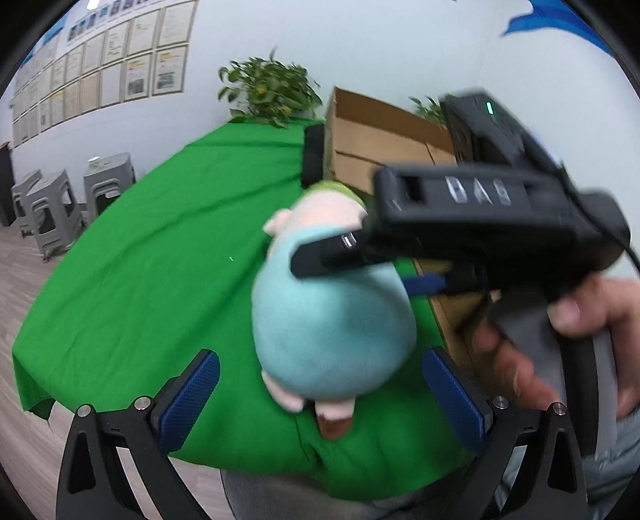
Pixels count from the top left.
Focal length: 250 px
Can you tell how far the surface at x=463, y=440 is from the camera in cm? Round it. Tell me briefly.
It's roughly 7cm from the lens.
Does the surface at x=395, y=439 sit beyond the 10cm mark from the camera? Answer yes or no.
yes
Is the surface at x=195, y=146 more remote from the camera than the surface at x=204, y=275? Answer yes or no.
yes
So how far is the surface at x=151, y=377 from the surface at x=204, y=275 in cm? Round it. Tell me briefly.
Estimated: 15cm.
How long would a straight line from the surface at x=231, y=253 to the surface at x=463, y=440 be in cm? Round it. Tell me briefly.
35cm or so.
In this picture, how far from the camera is the surface at x=425, y=438 in cm? Round it. Tell me briefly.
Approximately 21cm.
What distance separates the surface at x=231, y=253 from the camera in cm? Round it. Tell me briefly.
I'd say 34cm.
Depth to the surface at x=151, y=377, please. I need it in cm. Round it. Tell me briefly.
The depth is 19cm.
